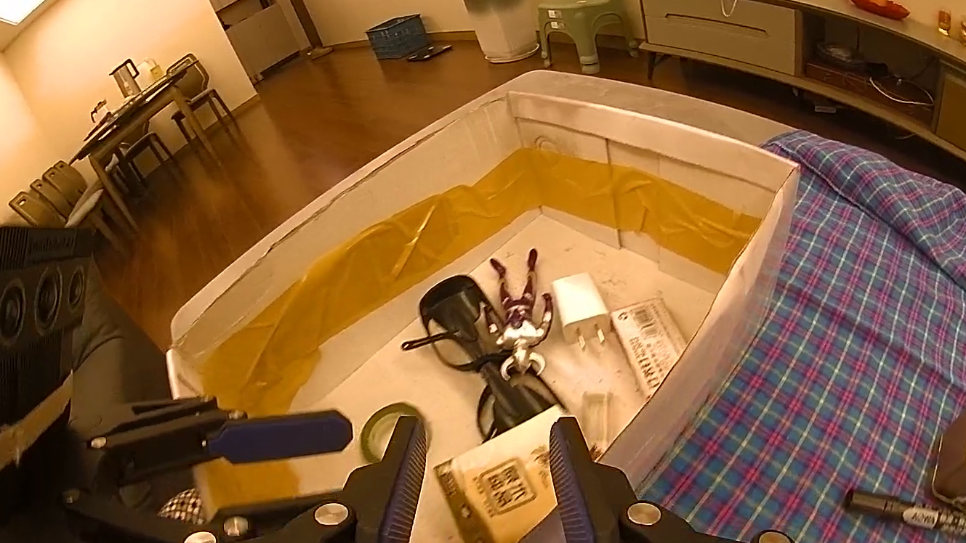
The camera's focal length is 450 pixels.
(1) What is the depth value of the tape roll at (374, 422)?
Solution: 11.3 inches
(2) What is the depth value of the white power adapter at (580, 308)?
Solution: 11.3 inches
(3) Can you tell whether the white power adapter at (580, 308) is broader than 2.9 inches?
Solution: no
